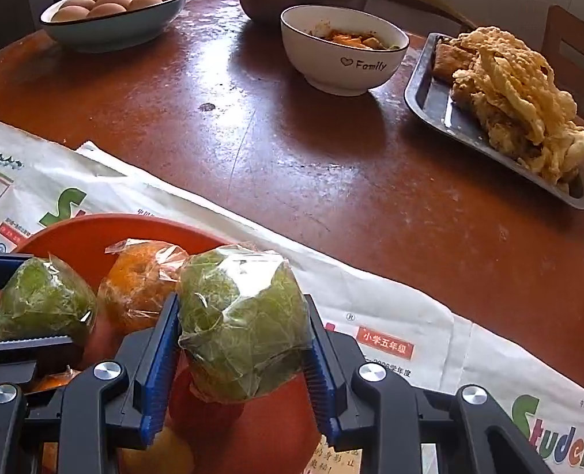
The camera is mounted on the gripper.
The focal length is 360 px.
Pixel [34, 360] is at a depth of 0.091 metres.
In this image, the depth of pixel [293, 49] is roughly 0.262 metres.
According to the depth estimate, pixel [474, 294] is 0.186 metres from the camera.
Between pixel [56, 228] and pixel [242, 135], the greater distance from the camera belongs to pixel [242, 135].
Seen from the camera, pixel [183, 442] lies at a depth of 0.108 metres.
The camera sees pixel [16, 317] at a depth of 0.099 metres.
